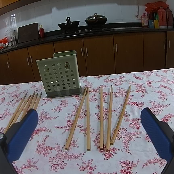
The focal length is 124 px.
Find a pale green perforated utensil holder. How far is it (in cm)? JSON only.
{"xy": [60, 75], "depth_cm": 38.6}
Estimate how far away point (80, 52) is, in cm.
149.9
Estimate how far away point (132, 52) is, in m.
1.51
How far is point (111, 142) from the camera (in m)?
0.22
